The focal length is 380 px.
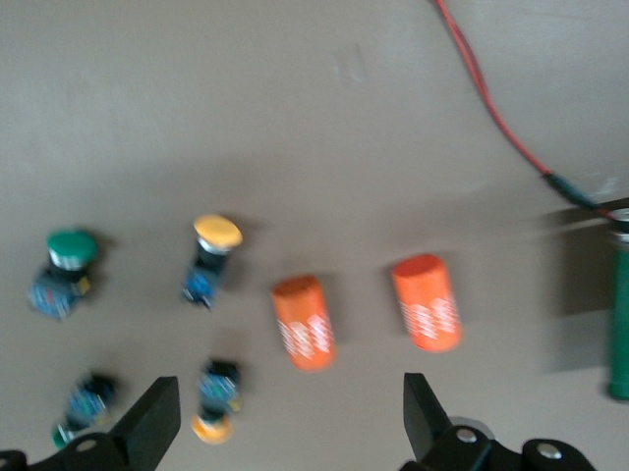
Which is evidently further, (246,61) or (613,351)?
(613,351)

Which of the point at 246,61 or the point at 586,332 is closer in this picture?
the point at 246,61

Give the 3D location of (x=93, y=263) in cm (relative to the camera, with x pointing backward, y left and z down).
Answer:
(-37.0, 21.9, 2.3)

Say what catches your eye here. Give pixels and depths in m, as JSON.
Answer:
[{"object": "buttons", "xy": [207, 257], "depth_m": 0.333}]

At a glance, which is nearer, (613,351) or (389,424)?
(613,351)

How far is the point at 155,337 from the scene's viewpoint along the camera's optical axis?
398 mm

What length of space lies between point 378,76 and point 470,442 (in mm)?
285

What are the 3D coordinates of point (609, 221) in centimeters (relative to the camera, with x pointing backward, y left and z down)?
(-31.0, -24.0, -1.5)

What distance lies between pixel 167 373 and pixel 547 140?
0.442m

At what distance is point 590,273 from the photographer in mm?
373

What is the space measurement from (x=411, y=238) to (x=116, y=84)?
291 mm

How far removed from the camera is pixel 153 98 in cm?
31.8

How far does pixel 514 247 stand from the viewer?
1.198 ft

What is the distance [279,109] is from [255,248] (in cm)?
13.0

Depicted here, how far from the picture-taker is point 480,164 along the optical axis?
338 millimetres

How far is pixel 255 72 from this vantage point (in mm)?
312

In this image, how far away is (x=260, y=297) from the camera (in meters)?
0.384

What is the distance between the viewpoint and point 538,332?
39.7cm
